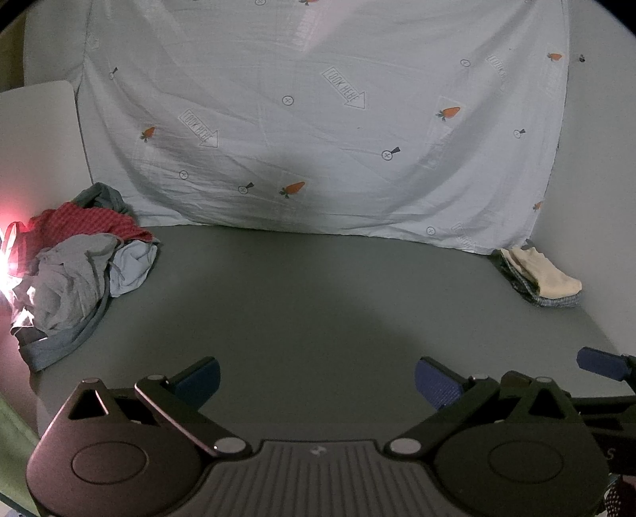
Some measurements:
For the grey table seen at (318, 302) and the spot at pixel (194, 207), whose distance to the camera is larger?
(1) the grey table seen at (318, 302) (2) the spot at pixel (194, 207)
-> 2
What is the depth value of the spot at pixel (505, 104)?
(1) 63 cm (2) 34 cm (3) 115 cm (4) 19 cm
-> 1
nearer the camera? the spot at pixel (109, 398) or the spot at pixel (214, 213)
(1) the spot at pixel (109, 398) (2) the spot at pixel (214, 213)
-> 1
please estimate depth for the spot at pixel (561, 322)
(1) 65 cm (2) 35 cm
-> 1
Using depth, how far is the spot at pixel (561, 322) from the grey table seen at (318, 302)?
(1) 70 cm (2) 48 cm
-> 1
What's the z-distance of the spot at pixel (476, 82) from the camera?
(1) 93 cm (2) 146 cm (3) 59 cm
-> 3
